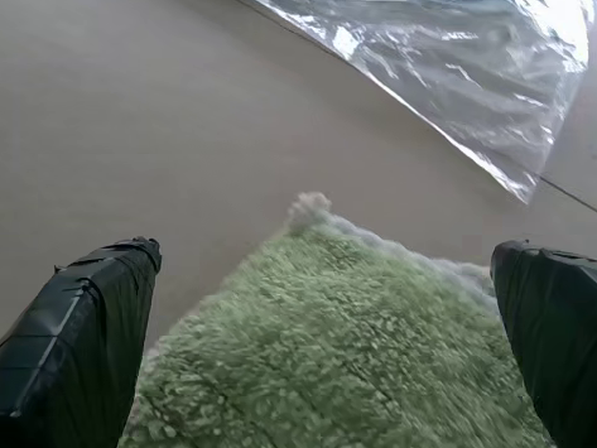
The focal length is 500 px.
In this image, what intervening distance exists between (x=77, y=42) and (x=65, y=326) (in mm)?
193

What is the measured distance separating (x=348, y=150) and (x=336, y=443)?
0.136 metres

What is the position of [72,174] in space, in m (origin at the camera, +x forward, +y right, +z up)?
(0.165, -0.077, 0.017)

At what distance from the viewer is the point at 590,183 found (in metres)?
0.257

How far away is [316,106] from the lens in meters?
0.228

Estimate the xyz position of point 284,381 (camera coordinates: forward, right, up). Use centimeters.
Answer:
(11.2, -0.3, -3.5)

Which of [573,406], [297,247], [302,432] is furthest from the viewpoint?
[297,247]

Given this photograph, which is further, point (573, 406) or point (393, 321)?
point (393, 321)

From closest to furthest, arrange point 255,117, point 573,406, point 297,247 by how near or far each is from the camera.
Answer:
1. point 573,406
2. point 297,247
3. point 255,117

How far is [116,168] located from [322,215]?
0.243 feet

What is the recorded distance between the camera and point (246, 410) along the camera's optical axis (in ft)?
0.348

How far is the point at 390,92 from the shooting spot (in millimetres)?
247

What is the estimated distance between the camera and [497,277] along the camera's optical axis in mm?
103

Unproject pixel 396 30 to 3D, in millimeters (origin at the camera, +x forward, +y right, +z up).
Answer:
(270, 53, 105)

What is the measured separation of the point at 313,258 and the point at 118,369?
8.0 centimetres

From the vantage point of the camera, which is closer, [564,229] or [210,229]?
[210,229]

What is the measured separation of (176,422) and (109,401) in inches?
1.23

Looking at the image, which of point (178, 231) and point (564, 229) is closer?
point (178, 231)

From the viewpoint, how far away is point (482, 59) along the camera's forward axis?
270 millimetres

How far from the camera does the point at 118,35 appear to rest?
0.227m

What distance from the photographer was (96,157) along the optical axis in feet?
0.569

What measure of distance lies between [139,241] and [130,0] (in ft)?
0.663

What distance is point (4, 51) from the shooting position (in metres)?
0.195
